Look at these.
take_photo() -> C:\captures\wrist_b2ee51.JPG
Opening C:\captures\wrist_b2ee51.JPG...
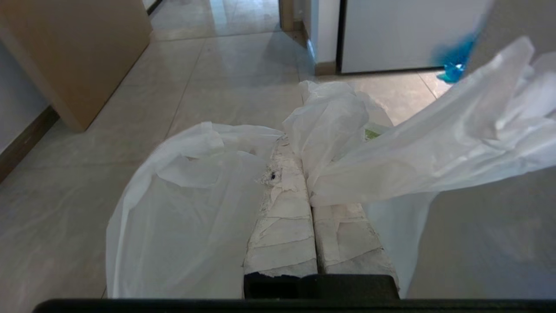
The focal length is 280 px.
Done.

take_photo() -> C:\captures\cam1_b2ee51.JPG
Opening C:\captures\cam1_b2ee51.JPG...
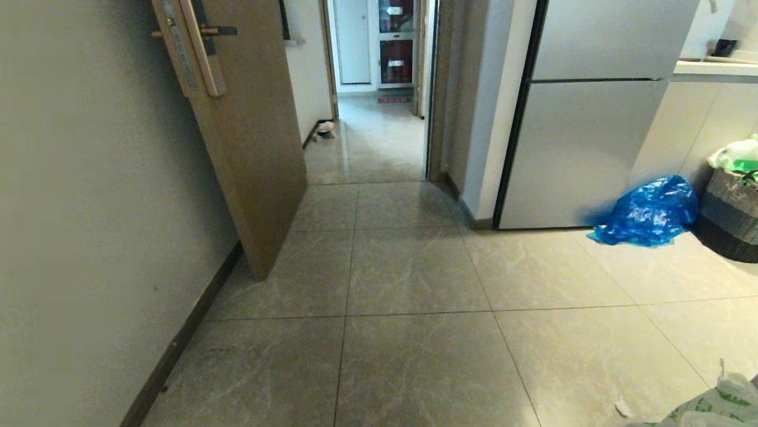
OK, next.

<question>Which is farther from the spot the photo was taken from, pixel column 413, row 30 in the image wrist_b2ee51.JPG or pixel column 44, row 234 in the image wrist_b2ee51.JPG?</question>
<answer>pixel column 413, row 30 in the image wrist_b2ee51.JPG</answer>
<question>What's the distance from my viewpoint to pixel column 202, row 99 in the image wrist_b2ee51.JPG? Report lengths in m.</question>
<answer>1.39 meters</answer>
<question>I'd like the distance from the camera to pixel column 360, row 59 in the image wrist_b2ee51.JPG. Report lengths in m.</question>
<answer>1.39 meters</answer>
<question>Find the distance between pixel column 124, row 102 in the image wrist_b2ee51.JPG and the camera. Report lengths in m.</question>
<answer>1.43 meters</answer>
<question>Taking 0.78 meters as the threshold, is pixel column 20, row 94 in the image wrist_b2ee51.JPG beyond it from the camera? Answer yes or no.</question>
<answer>yes</answer>
